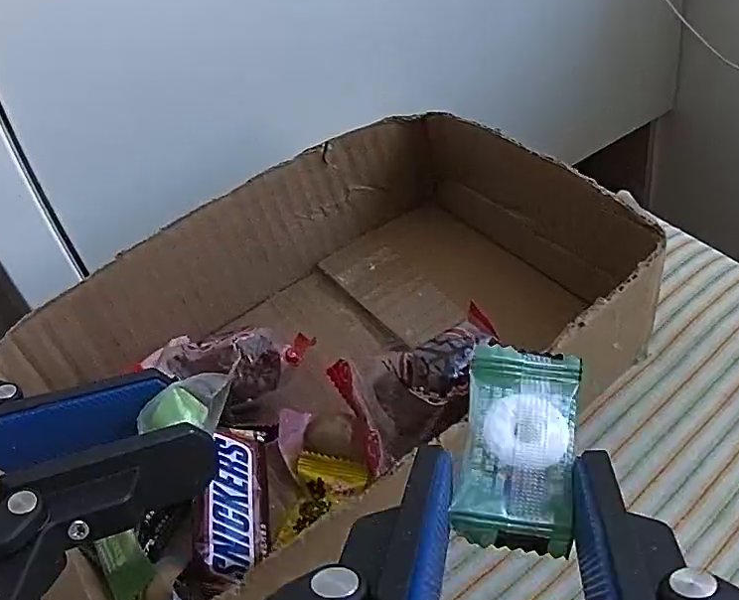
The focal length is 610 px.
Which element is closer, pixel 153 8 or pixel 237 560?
pixel 237 560

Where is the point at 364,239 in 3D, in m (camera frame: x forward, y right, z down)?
(0.333, -0.003, -0.033)

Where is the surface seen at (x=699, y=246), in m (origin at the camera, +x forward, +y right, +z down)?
(0.287, 0.172, -0.029)

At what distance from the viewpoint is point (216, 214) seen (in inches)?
11.43

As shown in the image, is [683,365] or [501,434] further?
[683,365]

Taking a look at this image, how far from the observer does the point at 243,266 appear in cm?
30.7

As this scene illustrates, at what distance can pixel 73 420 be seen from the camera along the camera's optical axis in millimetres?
145

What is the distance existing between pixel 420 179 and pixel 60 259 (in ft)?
0.74

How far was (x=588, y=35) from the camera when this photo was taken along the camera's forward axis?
0.50 metres

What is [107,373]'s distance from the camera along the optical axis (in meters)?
0.29

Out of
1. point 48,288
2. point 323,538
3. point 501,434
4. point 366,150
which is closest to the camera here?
point 501,434

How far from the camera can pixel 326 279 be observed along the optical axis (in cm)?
32.2

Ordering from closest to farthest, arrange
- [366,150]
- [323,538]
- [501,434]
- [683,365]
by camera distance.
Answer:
[501,434] < [323,538] < [683,365] < [366,150]

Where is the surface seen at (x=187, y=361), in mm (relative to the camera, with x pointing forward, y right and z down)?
(246, -76, 24)

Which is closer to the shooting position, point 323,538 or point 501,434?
point 501,434

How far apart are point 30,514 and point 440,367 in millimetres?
145

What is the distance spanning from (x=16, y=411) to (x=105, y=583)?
4.29 inches

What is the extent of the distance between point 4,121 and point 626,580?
0.35 metres

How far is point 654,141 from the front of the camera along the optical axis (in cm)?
67.4

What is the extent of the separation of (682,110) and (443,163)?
0.45m

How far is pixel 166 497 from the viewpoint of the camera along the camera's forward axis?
0.434 ft

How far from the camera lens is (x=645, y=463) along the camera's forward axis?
211 mm

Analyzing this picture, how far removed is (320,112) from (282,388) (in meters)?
0.21
